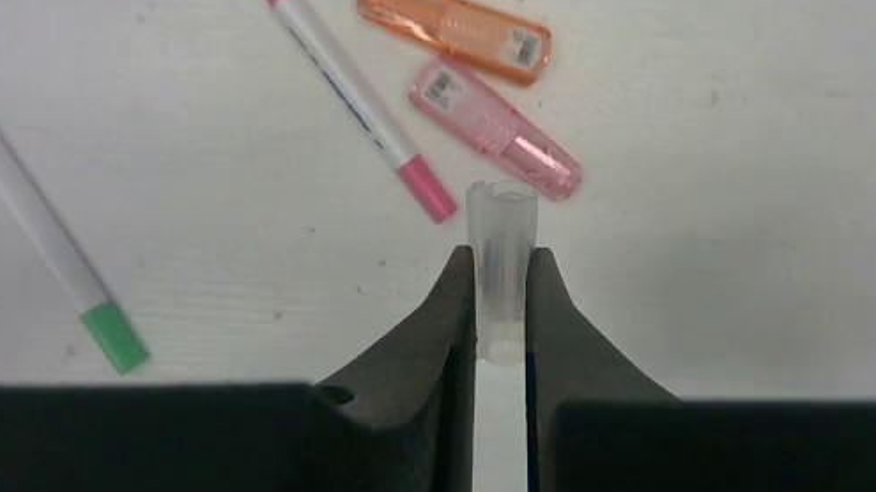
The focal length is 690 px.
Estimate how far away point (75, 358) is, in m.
0.289
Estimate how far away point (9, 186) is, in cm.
27.9
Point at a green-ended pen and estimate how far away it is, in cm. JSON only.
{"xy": [48, 245], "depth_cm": 28.2}
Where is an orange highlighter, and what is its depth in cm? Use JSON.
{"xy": [452, 29], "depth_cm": 29.4}
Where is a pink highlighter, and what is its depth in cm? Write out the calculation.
Position in the image: (492, 128)
Endpoints: (418, 71), (574, 188)
Apparent size = √((574 − 418)² + (188 − 71)²) = 195 px
Real size ≈ 8.4 cm
Distance = focal length × real size / apparent size = 690 × 8.4 / 195 = 29.7 cm
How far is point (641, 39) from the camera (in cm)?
31.8
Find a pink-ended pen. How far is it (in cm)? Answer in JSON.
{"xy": [361, 105], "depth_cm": 29.4}
